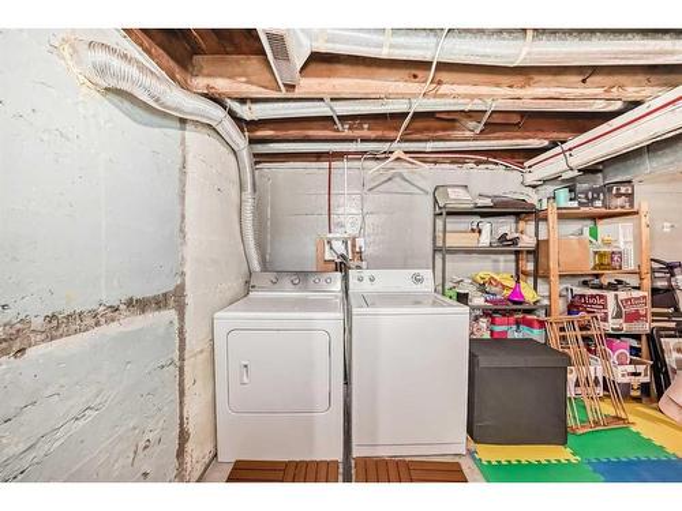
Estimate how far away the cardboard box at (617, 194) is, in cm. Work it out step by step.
Opposite edges: (604, 195), (634, 195)
Physical size ≈ 26.5 cm
Size in the image = 634 - 604 = 30 px
Focal length ≈ 310 px
Depth = focal length · physical size / size in the image = 310 · 26.5 / 30 = 273.8 cm
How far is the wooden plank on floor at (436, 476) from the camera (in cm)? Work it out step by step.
Opposite edges: (411, 476), (465, 477)
Physical size ≈ 28.1 cm
Size in the image = √((465 - 411)² + (477 - 476)²) = 54 px
Depth = focal length · physical size / size in the image = 310 · 28.1 / 54 = 161.3 cm
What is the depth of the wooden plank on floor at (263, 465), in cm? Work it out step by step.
Opposite edges: (233, 464), (285, 464)
Physical size ≈ 29.1 cm
Size in the image = 285 - 233 = 52 px
Depth = focal length · physical size / size in the image = 310 · 29.1 / 52 = 173.5 cm
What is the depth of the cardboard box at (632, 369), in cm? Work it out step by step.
Opposite edges: (613, 370), (651, 370)
Physical size ≈ 31.2 cm
Size in the image = 651 - 613 = 38 px
Depth = focal length · physical size / size in the image = 310 · 31.2 / 38 = 254.5 cm
